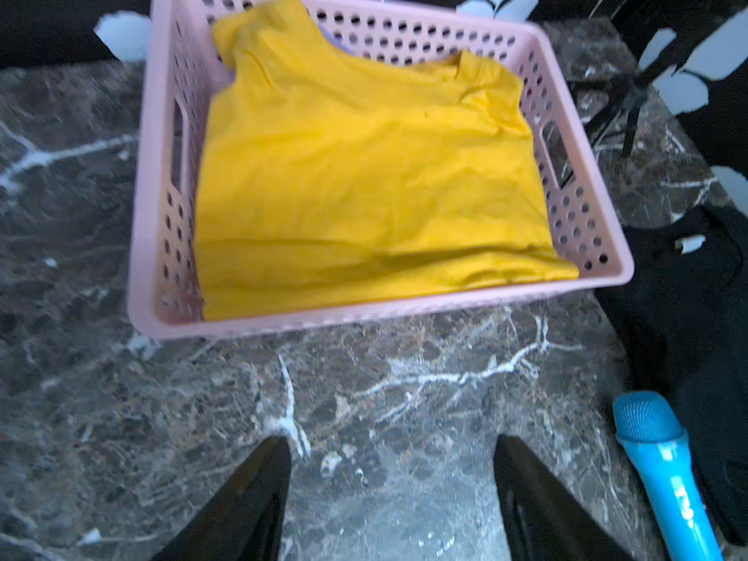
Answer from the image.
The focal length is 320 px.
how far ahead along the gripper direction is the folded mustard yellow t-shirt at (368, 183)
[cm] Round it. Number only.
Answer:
19
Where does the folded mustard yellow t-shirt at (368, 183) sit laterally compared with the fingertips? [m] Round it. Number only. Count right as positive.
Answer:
-0.02
